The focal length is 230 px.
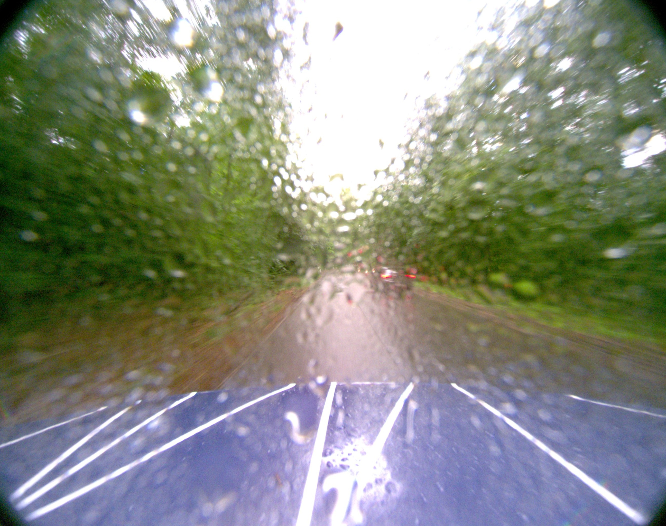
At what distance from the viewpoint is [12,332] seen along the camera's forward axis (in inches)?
132

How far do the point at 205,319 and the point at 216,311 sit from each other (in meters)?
0.91

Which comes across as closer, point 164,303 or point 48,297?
point 48,297

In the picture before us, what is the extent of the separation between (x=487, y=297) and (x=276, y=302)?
9972mm

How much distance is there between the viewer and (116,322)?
15.3 ft

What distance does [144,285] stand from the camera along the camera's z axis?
6.25 metres

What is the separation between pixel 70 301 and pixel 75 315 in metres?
0.53

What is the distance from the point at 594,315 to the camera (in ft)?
22.8

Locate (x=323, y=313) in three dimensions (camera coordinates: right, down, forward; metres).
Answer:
(-0.35, 1.65, 8.00)

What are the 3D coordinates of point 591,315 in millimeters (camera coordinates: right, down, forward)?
(7773, 1496, 7058)

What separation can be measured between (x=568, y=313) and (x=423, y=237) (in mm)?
10757

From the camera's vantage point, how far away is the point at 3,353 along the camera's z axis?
3.09 metres

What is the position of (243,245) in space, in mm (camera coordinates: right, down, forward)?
(-7333, -1577, 18846)

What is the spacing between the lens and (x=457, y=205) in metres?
12.3

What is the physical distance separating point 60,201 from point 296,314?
7.78m

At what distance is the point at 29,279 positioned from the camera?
14.1ft

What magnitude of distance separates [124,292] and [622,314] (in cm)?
1287

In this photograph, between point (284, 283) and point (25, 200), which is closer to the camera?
point (25, 200)

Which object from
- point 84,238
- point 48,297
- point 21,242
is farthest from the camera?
point 84,238

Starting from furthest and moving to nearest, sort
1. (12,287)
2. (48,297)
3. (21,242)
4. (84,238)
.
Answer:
(84,238)
(21,242)
(48,297)
(12,287)

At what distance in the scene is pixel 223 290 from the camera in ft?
35.5

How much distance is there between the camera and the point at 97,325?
15.0 feet
